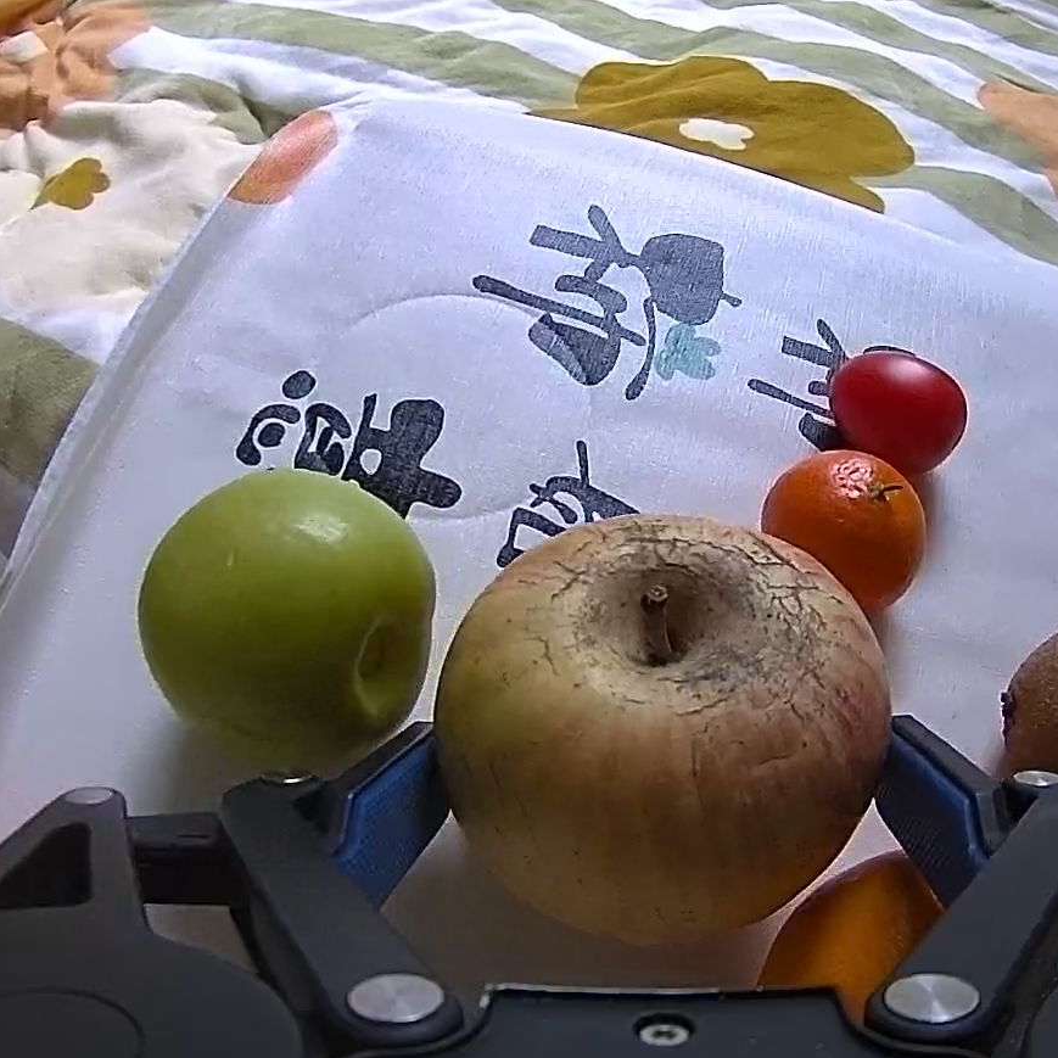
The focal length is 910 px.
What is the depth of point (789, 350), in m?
0.245
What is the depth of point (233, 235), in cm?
22.2
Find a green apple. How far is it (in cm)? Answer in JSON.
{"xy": [290, 597], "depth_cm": 13.2}
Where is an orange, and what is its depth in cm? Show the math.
Position in the image: (845, 508)
Edge pixels: (789, 468), (917, 568)
Apparent size = sqrt((917 - 789)^2 + (568 - 468)^2) = 162 px
Physical size ≈ 3.6 cm
Distance from the camera = focal length * physical size / apparent size = 910 * 3.6 / 162 = 20.2 cm
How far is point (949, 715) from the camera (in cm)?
19.6
